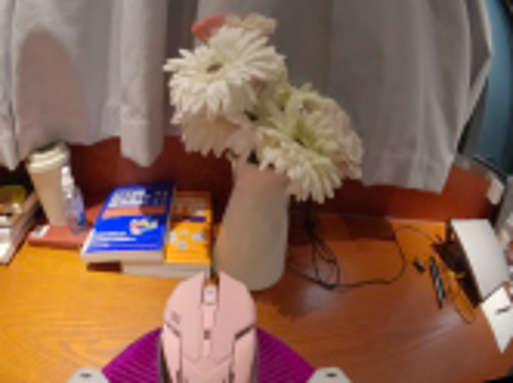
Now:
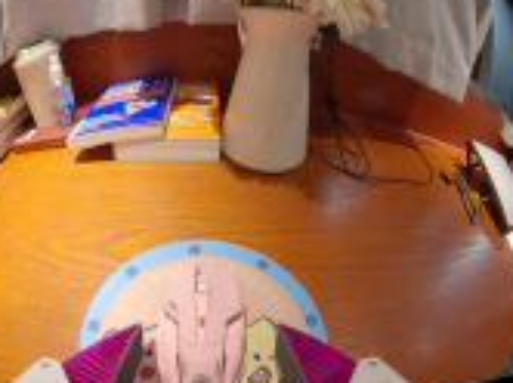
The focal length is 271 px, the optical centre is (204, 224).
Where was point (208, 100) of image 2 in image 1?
[202, 217]
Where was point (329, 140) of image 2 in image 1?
[306, 251]
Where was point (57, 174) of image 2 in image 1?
[71, 279]
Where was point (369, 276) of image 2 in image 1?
hidden
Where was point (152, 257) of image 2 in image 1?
hidden
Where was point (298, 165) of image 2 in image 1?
[276, 282]
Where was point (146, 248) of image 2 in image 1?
hidden
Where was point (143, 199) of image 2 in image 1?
[147, 314]
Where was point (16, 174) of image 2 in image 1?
[33, 268]
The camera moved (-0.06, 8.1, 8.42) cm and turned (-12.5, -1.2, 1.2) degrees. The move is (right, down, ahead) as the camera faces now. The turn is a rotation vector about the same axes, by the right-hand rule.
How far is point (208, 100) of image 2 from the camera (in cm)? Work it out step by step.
Same point in image 1: (202, 217)
Lens distortion: too large to triangulate
Depth ~ 42.0 cm
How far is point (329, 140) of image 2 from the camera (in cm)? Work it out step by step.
Same point in image 1: (306, 251)
Lens distortion: too large to triangulate
Depth ~ 42.3 cm
